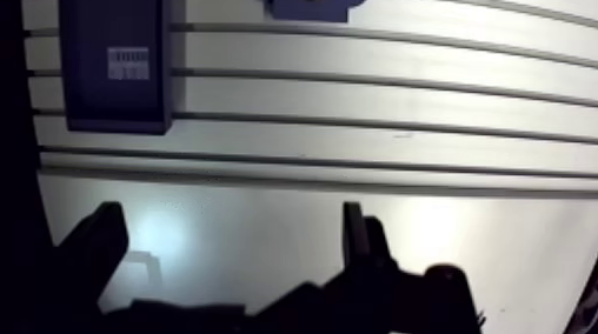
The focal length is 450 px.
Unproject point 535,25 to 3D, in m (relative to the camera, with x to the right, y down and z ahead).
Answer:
(0.267, -0.161, 0.443)

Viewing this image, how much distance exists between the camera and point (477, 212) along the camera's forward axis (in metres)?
0.53

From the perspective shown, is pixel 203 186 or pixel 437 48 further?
pixel 203 186

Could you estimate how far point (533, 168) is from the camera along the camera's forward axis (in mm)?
516

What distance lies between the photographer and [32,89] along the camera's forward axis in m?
0.49

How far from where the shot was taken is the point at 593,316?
59.2 centimetres

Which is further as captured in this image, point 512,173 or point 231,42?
point 512,173

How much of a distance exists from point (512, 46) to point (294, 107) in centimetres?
25.9

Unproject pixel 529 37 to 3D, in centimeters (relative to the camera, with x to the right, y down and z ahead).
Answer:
(26.0, -14.7, 44.9)

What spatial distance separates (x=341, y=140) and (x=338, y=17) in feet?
0.47

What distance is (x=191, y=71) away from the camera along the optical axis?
1.585 ft

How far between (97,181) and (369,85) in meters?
0.34

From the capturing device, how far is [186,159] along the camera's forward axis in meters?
0.52

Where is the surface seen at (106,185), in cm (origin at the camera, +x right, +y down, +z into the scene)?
(-23.7, 2.3, 52.0)

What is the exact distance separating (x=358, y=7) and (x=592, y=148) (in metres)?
0.36

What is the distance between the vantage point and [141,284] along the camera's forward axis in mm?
588

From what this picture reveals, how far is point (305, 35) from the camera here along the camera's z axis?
0.46m

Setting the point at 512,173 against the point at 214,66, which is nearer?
the point at 214,66

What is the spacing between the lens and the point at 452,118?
493 mm

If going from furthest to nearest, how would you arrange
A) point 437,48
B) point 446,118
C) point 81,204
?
point 81,204 → point 446,118 → point 437,48

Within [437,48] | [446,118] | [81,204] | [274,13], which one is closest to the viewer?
[274,13]

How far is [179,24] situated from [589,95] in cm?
49.6

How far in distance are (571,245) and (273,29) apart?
0.49 metres
